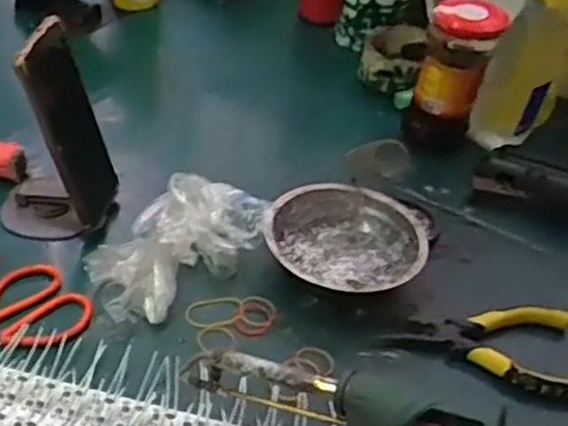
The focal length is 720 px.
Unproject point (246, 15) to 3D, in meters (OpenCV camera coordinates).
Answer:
(-0.049, -0.242, 0.920)

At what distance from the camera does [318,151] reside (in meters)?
0.97

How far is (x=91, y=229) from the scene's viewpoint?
60.1cm

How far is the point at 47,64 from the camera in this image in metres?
0.53

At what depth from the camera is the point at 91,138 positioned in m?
0.60

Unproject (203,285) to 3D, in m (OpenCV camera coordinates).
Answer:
(-0.067, 0.060, 0.596)

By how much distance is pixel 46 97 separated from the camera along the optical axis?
0.53 m

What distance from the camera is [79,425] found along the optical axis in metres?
0.47

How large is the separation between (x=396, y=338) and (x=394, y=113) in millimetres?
289

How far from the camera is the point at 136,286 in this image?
552mm

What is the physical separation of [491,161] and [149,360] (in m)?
0.36

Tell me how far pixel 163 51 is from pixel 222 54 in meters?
0.08

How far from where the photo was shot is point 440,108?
0.70 metres

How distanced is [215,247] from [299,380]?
185 millimetres

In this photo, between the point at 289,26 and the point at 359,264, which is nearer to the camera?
the point at 359,264

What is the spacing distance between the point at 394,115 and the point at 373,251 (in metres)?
0.20

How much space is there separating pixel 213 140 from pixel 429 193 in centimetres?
39.2

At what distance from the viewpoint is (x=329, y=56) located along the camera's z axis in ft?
2.94

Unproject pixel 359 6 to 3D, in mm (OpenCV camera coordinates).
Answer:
(76, -221, 830)
